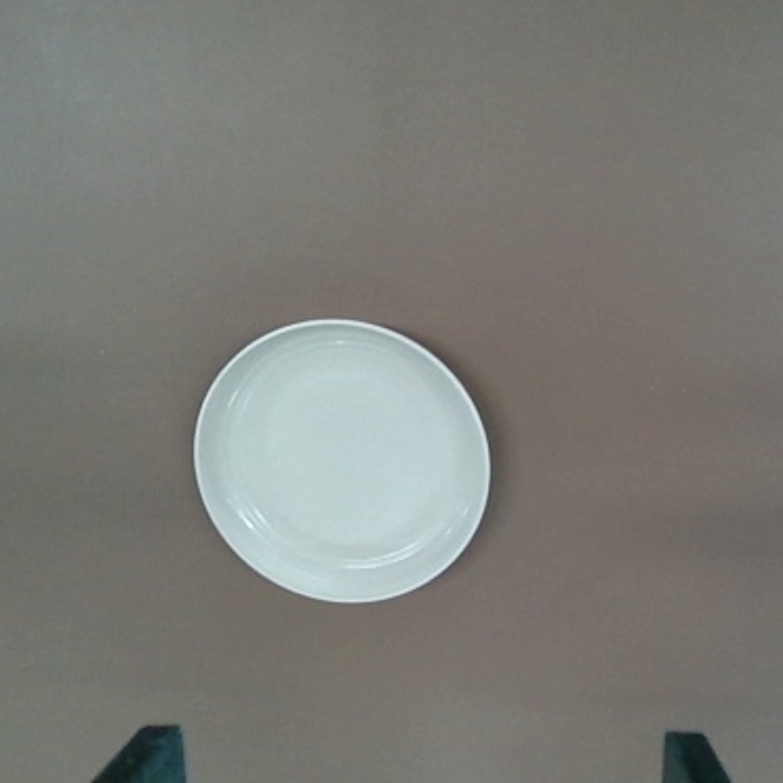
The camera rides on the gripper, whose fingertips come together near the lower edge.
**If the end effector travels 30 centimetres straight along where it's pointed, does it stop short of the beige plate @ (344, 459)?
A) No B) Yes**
B) Yes

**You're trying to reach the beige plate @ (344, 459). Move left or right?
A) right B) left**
B) left

